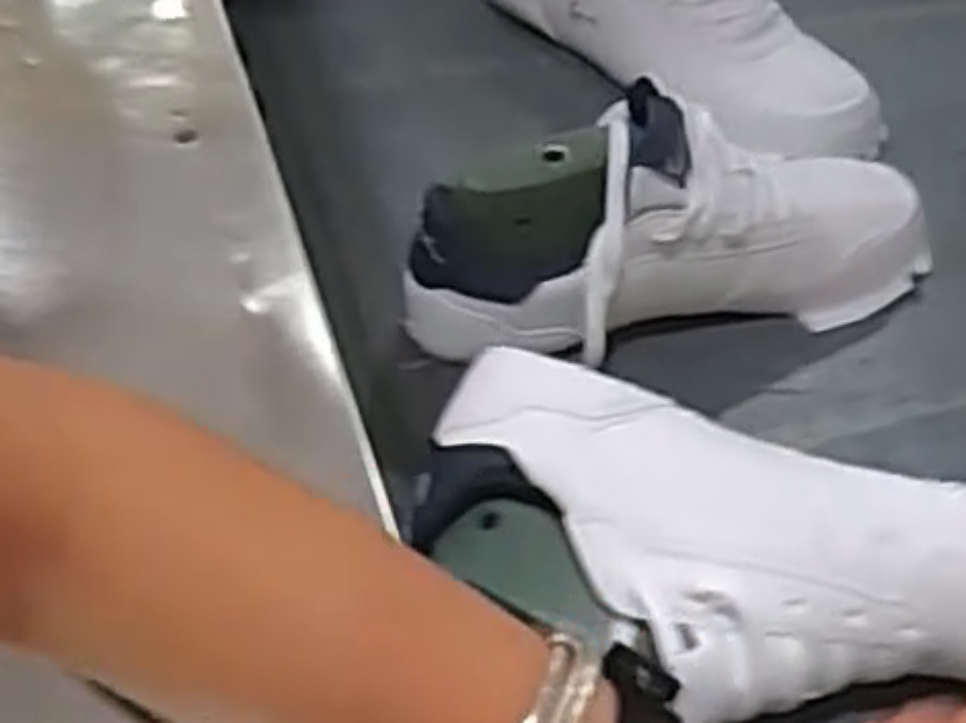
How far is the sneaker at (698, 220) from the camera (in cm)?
66.3
